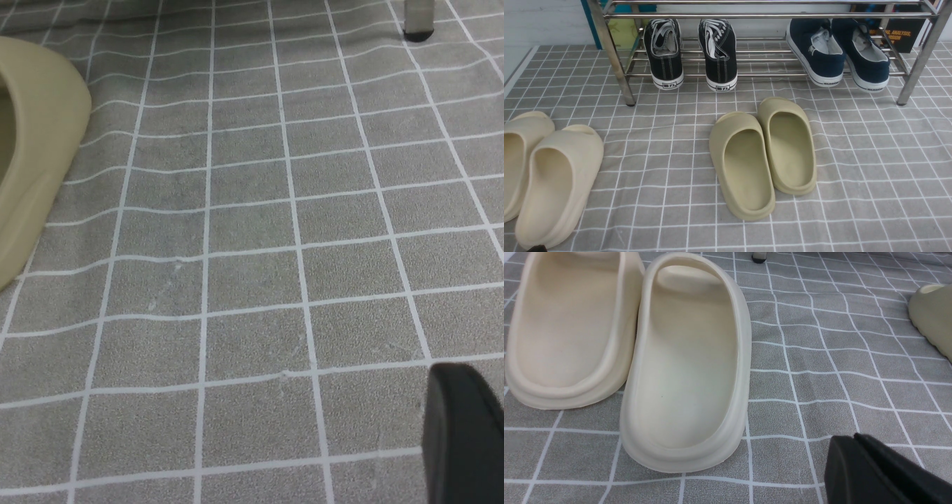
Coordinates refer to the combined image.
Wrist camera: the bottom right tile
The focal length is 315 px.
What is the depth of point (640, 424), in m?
0.203
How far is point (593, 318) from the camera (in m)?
0.284
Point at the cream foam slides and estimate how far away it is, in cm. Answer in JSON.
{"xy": [686, 364], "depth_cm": 26.5}
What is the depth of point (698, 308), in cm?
31.6
